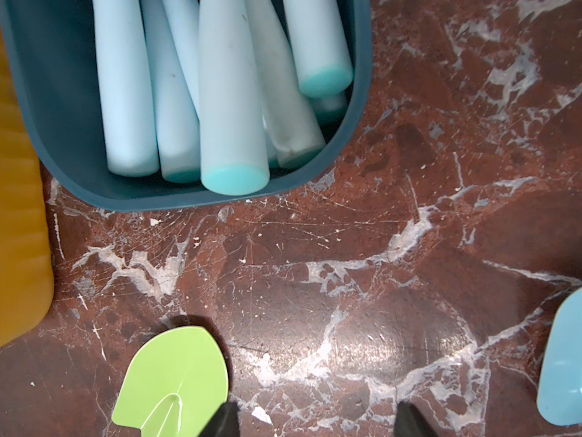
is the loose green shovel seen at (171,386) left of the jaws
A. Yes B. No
A
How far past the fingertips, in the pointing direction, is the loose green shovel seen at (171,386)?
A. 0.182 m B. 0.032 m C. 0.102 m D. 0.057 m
C
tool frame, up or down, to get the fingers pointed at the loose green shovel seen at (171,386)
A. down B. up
A
